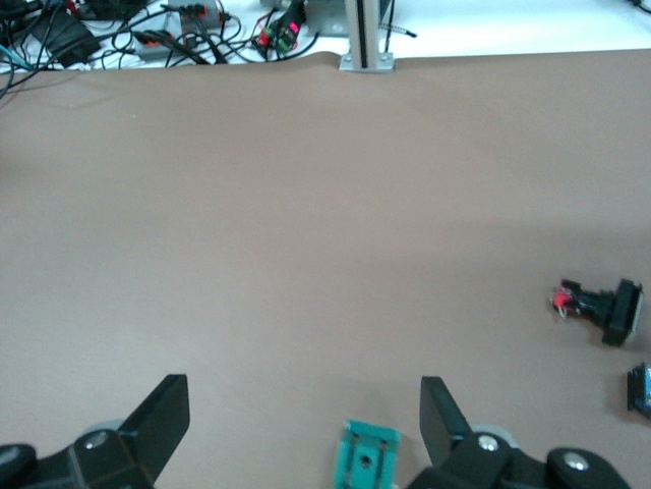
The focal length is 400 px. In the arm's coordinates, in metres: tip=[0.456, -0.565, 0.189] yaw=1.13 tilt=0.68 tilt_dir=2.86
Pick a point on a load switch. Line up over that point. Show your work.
Load switch: pixel (366, 458)
Where the gripper would land: (343, 443)
Offset right in the picture ≈ 0.016 m
Offset up in the picture ≈ -0.010 m
Picture right, in the arm's axes = (cos(yaw), sin(yaw)) = (cos(1.13), sin(1.13)) = (0.427, 0.904)
Picture up, in the arm's axes = (-sin(yaw), cos(yaw)) = (-0.904, 0.427)
Move = offset right · picture right + offset up · picture up = 0.016 · (0.427, 0.904) + (-0.010) · (-0.904, 0.427) = (0.016, 0.010) m
Target = tip + move = (0.456, -0.565) + (0.016, 0.010) = (0.472, -0.555) m
Length of the move = √(0.016² + 0.010²) = 0.019 m
Lined up to begin with (within 0.02 m)? 0.019 < 0.02, so yes
